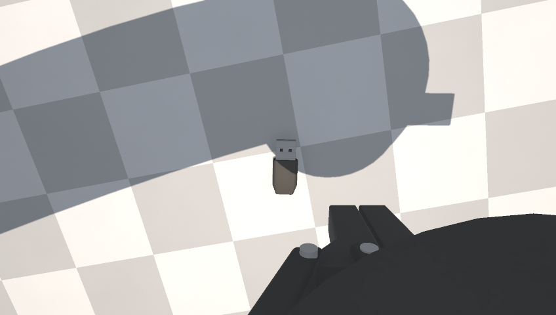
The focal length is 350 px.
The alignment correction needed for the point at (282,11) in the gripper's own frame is 22 mm to the left and 77 mm up.
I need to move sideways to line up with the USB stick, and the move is 20 mm to the left.
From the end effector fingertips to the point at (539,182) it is 169 mm.
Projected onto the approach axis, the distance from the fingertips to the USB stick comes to 93 mm.
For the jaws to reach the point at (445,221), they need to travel 84 mm to the right, 50 mm down and 96 mm forward.
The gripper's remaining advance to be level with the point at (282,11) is 100 mm.
